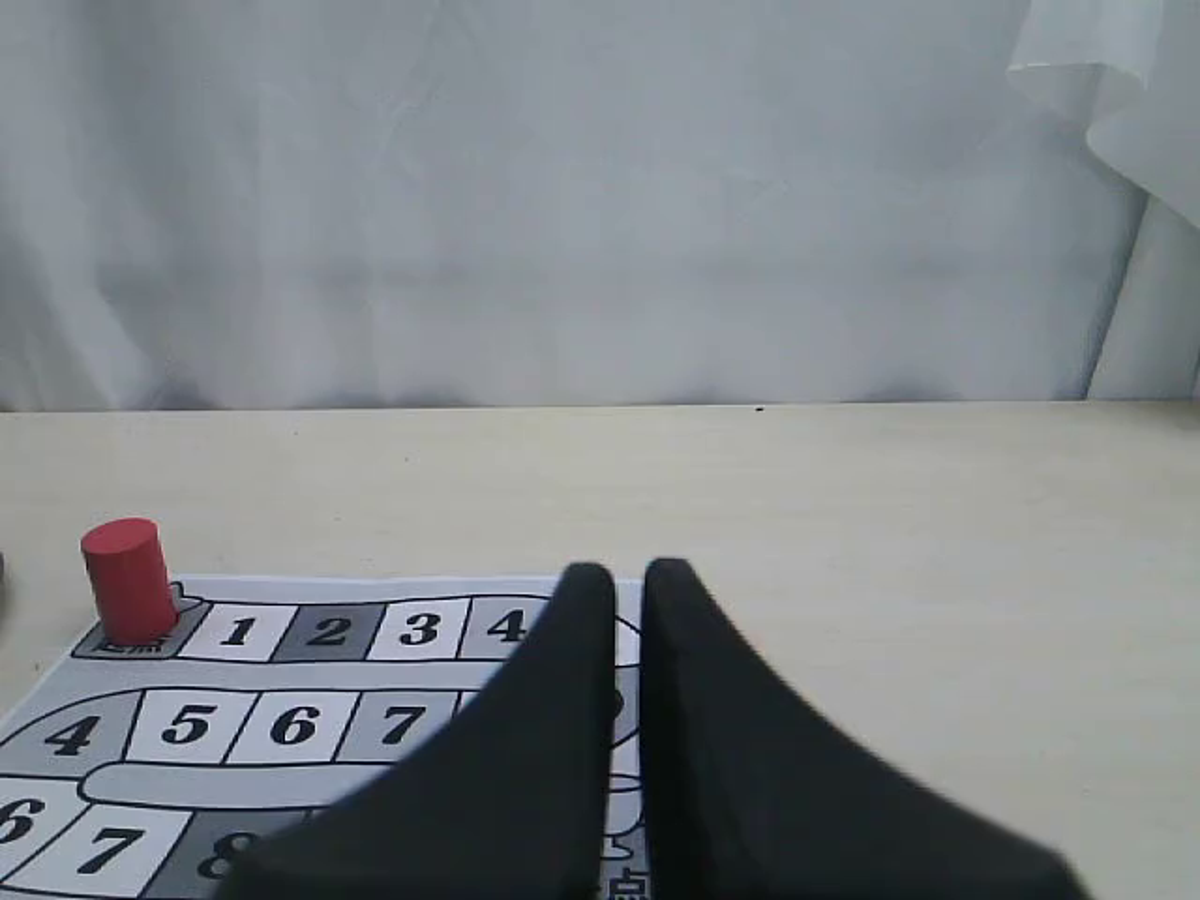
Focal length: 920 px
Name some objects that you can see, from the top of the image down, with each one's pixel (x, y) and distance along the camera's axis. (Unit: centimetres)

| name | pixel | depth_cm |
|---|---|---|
| red cylinder | [126, 569] | 45.6 |
| numbered board mat | [126, 771] | 39.4 |

